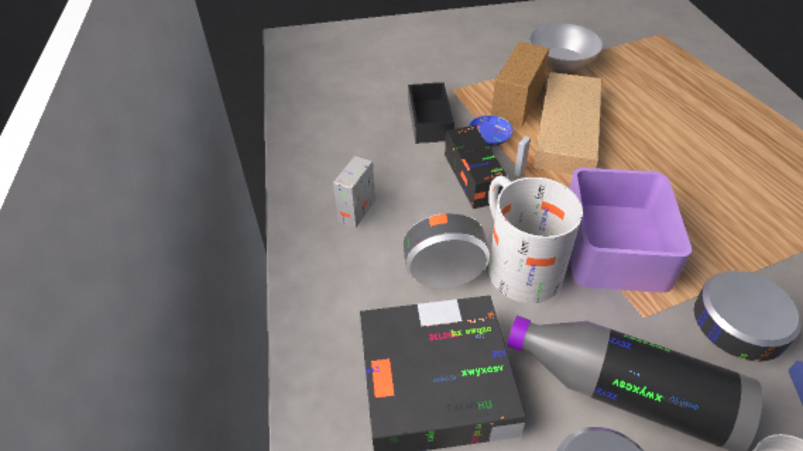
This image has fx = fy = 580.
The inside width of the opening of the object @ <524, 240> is 7.6cm.
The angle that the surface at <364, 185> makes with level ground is 89°.
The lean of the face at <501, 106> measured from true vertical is 0°.
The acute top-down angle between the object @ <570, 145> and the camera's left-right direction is 75°.
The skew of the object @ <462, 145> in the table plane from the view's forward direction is 15°.
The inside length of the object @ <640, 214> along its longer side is 11.1cm.
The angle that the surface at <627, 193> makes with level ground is 90°.
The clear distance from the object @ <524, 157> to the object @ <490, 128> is 4.1cm.
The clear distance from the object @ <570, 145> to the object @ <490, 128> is 3.4cm.
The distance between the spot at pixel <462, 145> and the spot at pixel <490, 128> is 10.1cm.
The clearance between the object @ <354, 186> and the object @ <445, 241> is 8.1cm.
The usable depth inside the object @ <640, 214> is 5.4cm.
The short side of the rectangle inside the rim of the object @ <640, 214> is 9.4cm.
